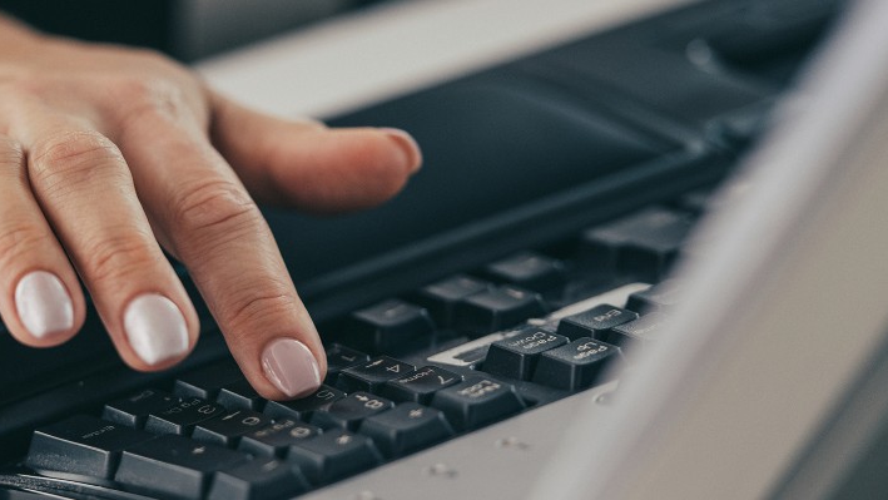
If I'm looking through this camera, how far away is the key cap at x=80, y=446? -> 0.482 m
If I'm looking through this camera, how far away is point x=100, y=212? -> 0.530 m
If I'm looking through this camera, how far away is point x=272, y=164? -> 0.602 m
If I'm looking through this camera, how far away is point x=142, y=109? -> 0.602 m
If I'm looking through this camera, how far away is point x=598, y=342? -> 0.499 m
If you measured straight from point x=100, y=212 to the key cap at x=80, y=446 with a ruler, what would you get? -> 0.070 m
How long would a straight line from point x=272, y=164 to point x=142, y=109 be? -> 0.038 m
